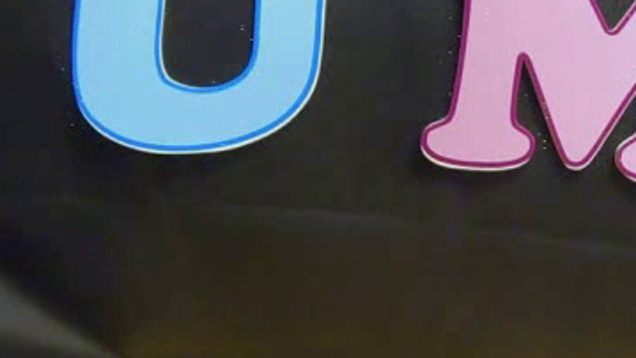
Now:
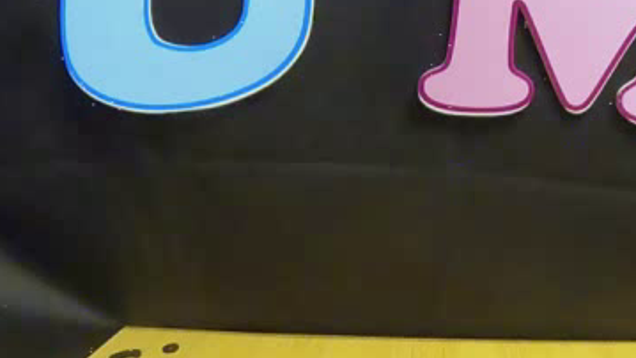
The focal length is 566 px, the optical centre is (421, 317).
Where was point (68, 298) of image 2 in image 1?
[67, 329]
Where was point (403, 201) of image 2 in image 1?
[402, 249]
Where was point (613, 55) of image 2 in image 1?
[614, 111]
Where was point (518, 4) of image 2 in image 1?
[522, 57]
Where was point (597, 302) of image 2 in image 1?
[590, 352]
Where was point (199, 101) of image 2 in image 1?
[206, 144]
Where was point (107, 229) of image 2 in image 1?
[110, 264]
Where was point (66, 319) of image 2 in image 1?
[65, 350]
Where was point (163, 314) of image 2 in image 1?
[161, 351]
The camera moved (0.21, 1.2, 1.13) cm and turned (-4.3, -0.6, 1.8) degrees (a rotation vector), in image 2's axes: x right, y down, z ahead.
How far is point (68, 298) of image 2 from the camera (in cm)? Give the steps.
In image 1: (67, 329)
Lens distortion: too large to triangulate
Depth ≈ 66.9 cm
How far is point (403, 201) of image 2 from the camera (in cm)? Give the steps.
In image 1: (402, 249)
Lens distortion: too large to triangulate
Depth ≈ 60.4 cm
